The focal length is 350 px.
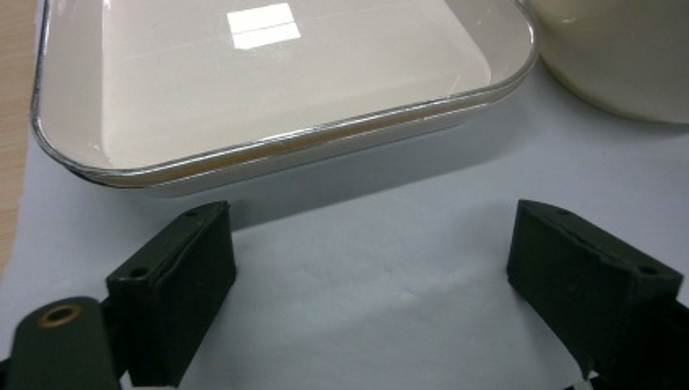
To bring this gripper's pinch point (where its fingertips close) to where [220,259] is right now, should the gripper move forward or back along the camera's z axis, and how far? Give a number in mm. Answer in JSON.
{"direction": "back", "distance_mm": 28}

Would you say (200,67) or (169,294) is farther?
(200,67)

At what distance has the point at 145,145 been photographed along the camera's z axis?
4.95 inches

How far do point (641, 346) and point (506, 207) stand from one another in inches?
2.65

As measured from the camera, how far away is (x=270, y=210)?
12.4cm

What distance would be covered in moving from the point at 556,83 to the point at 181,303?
0.550 ft

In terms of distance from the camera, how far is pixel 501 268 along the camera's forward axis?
116mm

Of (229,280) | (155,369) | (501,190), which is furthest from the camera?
(501,190)

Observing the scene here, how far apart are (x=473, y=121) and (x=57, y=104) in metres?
0.148

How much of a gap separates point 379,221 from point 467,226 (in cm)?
3.1

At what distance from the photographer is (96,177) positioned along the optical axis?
0.092m

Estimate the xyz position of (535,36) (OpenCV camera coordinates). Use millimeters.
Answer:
(70, -58, 128)

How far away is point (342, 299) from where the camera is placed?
0.362 feet

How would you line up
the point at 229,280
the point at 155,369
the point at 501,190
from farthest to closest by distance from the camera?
the point at 501,190 → the point at 229,280 → the point at 155,369

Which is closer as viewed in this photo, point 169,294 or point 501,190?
point 169,294

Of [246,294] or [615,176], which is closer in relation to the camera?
[246,294]

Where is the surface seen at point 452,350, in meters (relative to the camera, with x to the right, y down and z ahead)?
(0.032, 0.046, 0.104)

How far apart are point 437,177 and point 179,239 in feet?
0.301

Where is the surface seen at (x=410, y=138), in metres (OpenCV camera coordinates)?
(0.026, -0.022, 0.138)

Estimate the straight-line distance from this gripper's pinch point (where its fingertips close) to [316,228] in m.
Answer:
0.021

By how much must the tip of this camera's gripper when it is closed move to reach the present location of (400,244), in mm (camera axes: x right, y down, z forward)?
(9, 9, 6)

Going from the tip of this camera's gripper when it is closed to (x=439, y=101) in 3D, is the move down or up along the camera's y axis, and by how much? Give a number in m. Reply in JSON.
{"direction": "up", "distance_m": 0.035}

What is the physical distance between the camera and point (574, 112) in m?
0.148

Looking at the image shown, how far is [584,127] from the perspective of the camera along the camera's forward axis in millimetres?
144

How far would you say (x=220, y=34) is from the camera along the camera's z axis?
15.3 centimetres

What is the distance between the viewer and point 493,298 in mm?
112

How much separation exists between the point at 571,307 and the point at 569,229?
0.054 feet
